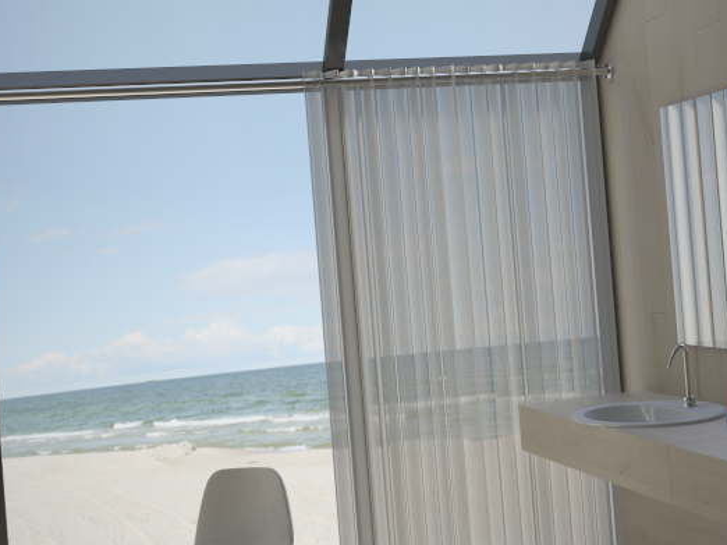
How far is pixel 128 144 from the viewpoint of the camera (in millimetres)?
14691

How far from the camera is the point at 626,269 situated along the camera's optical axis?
16.2ft

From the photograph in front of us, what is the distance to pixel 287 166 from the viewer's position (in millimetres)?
14917

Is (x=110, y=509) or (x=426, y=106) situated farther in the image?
(x=110, y=509)

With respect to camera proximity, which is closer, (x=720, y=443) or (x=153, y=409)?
(x=720, y=443)

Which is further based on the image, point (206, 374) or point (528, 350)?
point (206, 374)

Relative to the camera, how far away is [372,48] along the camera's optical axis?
14.9 meters

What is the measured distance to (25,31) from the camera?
14441mm

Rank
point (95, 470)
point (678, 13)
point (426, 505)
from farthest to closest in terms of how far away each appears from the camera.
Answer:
point (95, 470) → point (426, 505) → point (678, 13)

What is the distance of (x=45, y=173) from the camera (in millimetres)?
14484

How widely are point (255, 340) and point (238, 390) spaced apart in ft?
2.08

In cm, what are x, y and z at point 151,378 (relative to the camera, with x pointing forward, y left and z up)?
(1474, 253, -126)

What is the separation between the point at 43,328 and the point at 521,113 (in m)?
10.7

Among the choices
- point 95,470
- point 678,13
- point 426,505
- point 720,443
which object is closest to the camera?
point 720,443

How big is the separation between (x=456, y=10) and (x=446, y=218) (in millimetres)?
10565

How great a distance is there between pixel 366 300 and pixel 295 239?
405 inches

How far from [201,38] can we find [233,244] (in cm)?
251

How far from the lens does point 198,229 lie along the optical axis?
14828 mm

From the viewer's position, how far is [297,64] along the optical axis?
15.7ft

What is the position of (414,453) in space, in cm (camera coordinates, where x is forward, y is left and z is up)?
(473, -19, -69)

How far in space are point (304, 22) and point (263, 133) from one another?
56.1 inches

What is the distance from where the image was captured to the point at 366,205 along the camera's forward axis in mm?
4723

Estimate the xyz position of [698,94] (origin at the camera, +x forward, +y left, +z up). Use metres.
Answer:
(4.28, -1.17, 0.62)
